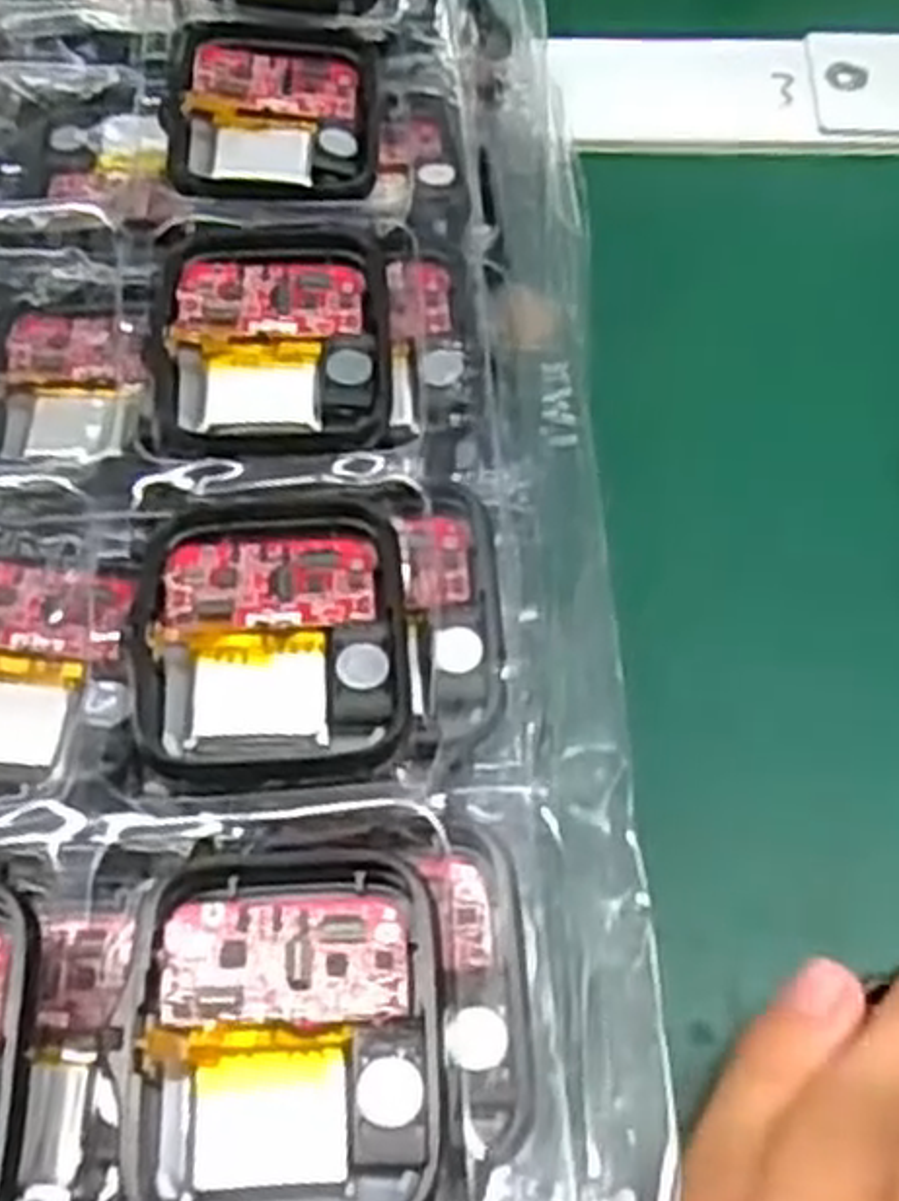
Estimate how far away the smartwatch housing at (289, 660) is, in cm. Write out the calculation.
Edges: (271, 498), (271, 786)
Actual size ≈ 4.1 cm
Size in the image = 786 − 498 = 288 px
Focal length ≈ 1370 px
Depth = focal length × actual size ÷ size in the image = 1370 × 4.1 ÷ 288 = 19.5 cm
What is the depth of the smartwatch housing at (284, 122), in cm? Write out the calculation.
Edges: (165, 111), (379, 111)
Actual size ≈ 4.0 cm
Size in the image = 379 − 165 = 214 px
Depth = focal length × actual size ÷ size in the image = 1370 × 4.0 ÷ 214 = 25.6 cm
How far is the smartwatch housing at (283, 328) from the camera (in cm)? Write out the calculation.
Edges: (148, 342), (389, 342)
Actual size ≈ 3.9 cm
Size in the image = 389 − 148 = 241 px
Depth = focal length × actual size ÷ size in the image = 1370 × 3.9 ÷ 241 = 22.2 cm
